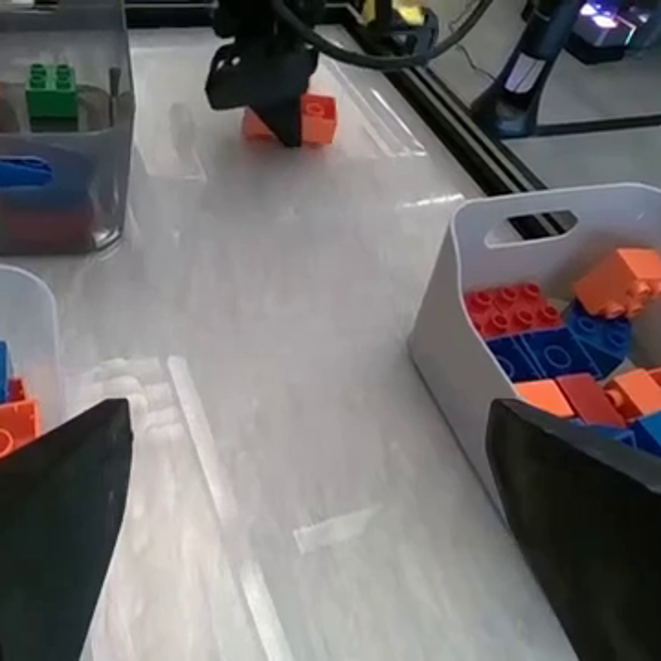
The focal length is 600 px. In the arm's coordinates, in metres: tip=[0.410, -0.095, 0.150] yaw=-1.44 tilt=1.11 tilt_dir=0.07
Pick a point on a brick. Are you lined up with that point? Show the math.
Brick: at (307, 120)
Going straight down, the gripper lands at: (228, 658)
Error right in the image ≈ 0.042 m
Error up in the image ≈ 0.335 m
Image right, in the arm's axes = (cos(yaw), sin(yaw)) = (cos(-1.44), sin(-1.44)) = (0.130, -0.991)
Image up, in the arm's axes = (-sin(yaw), cos(yaw)) = (0.991, 0.130)
Move = error right × image right + error up × image up = 0.042 × (0.130, -0.991) + 0.335 × (0.991, 0.130) = (0.337, 0.002) m
Goal = tip + move = (0.410, -0.095) + (0.337, 0.002) = (0.747, -0.093) m
Length of the move = √(0.337² + 0.002²) = 0.337 m
Lined up (within 0.02 m)? 0.337 ≥ 0.02, so no
